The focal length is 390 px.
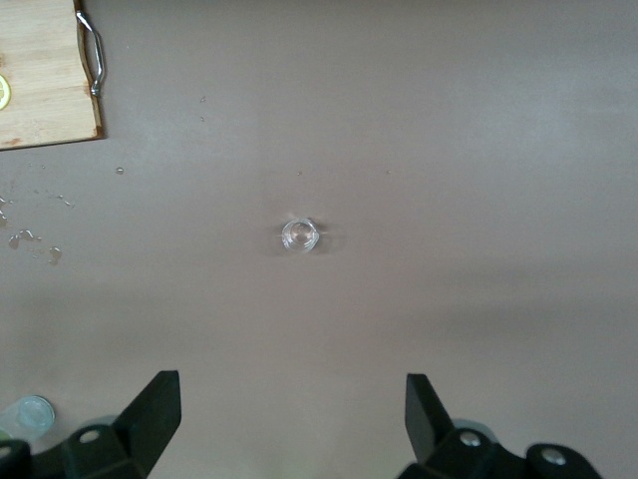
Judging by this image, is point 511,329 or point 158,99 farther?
point 511,329

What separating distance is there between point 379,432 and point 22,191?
701 millimetres

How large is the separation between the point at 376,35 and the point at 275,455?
694mm

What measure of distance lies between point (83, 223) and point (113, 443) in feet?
1.976

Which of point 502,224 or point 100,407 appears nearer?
point 502,224

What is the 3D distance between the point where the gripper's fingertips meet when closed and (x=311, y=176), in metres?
0.451

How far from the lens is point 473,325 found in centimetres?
61.4

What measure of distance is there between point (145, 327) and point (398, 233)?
440 mm

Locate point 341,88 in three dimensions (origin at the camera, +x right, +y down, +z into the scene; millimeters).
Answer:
(29, -224, 565)

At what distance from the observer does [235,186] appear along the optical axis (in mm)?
593

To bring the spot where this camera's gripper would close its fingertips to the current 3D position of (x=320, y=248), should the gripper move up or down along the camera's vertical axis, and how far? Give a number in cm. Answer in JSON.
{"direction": "up", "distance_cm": 4.7}

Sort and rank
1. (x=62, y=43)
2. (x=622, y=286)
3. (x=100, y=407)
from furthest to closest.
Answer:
(x=100, y=407) > (x=622, y=286) > (x=62, y=43)

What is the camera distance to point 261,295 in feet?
2.031

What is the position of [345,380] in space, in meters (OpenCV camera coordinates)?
(0.040, 0.231, 0.637)

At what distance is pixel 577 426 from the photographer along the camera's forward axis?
2.083ft

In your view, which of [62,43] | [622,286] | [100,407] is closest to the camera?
[62,43]

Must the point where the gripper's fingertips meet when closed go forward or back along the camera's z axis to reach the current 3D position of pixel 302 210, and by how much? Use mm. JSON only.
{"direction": "forward", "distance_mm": 431}

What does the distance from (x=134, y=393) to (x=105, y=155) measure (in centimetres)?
39.8

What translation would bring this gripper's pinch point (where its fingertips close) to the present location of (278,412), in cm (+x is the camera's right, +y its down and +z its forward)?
(-6.2, 23.0, 48.6)

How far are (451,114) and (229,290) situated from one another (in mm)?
433

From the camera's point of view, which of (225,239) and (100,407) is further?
(100,407)

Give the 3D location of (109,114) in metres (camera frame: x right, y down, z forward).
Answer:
(-0.323, -0.193, 0.582)

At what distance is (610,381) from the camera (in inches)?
24.44

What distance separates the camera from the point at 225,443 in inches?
26.11

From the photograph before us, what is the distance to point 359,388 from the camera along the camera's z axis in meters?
0.638

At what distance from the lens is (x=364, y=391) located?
2.096 feet

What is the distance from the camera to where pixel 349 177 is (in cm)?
58.4
